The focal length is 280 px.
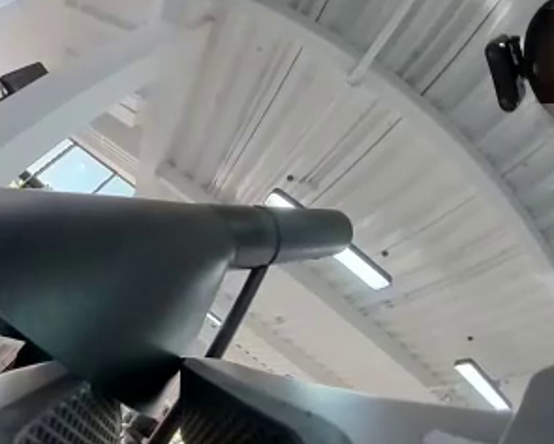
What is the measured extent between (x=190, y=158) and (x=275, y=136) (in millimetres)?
996

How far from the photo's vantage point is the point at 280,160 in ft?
8.112

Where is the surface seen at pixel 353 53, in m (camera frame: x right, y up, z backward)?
(0.483, 0.904, -1.552)

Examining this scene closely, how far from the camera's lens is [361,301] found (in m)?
3.354

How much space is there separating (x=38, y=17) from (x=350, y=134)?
7156 millimetres

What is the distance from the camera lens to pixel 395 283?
2929 millimetres

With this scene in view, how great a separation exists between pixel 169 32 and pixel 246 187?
1620 millimetres

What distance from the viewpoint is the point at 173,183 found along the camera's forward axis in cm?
289.4

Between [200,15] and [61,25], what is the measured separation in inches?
222.62

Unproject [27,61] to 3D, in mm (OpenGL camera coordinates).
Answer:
(-5430, 4019, -4328)

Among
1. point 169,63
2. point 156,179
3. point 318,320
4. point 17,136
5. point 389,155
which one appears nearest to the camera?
point 17,136

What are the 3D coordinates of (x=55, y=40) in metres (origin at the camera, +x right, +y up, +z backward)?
(-4.494, 4.265, -4.330)

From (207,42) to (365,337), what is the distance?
136.35 inches

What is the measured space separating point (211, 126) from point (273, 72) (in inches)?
31.38

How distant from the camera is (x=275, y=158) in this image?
2.472m

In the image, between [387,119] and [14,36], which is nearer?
[387,119]

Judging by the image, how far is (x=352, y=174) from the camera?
91.15 inches

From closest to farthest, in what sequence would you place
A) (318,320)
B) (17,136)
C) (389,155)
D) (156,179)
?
(17,136)
(389,155)
(156,179)
(318,320)

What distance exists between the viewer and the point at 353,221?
262.6 cm

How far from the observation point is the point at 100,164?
636.8cm

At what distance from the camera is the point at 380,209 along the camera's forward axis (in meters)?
2.442

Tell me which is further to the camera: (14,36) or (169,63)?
(14,36)
